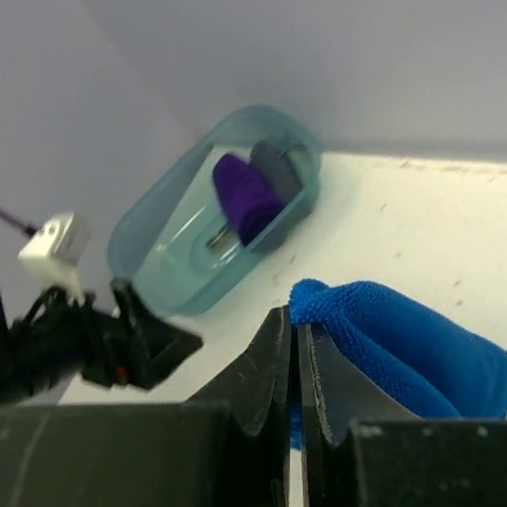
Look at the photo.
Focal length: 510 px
The camera sees the blue towel at (369, 316) at a depth of 128 mm.
Side to side, the width of the purple towel at (252, 206) is about 79 mm.
